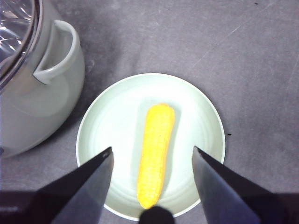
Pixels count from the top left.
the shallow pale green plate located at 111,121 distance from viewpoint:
31.9 cm.
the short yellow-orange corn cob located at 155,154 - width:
3.2 cm.
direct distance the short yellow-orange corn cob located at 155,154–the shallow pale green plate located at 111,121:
9.4 cm.
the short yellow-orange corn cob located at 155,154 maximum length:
13.5 cm.
